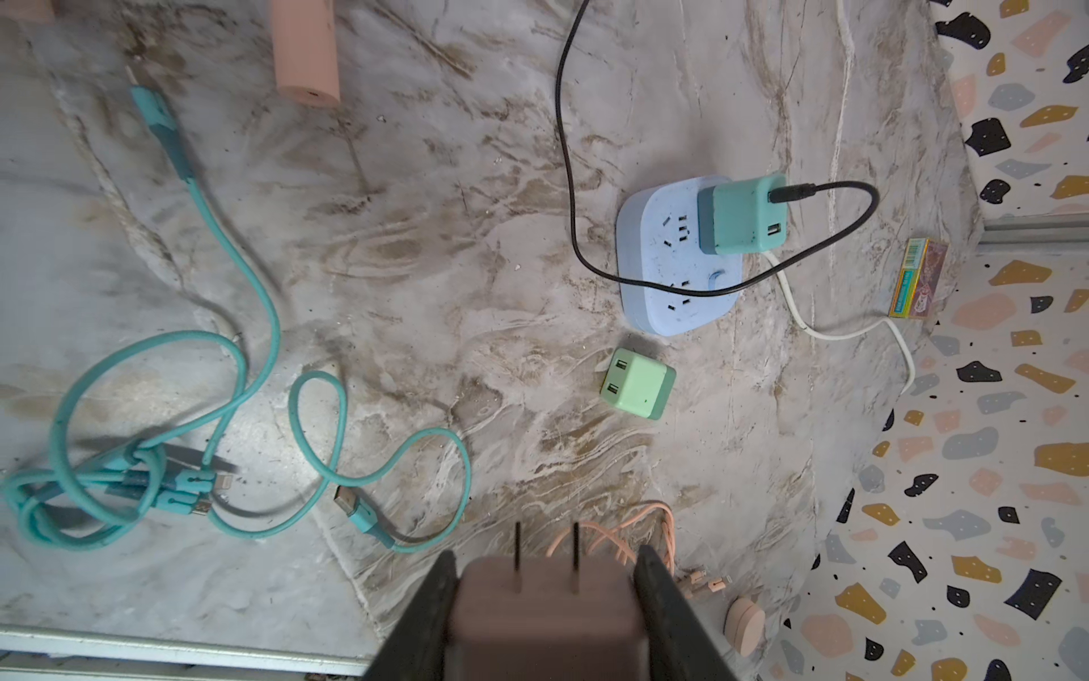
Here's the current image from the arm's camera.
the on-screen vertical direction for getting the green adapter at (637,386) to the teal charger at (743,223) is up
To reach the horizontal middle of the picture, the teal charger at (743,223) must slide left.
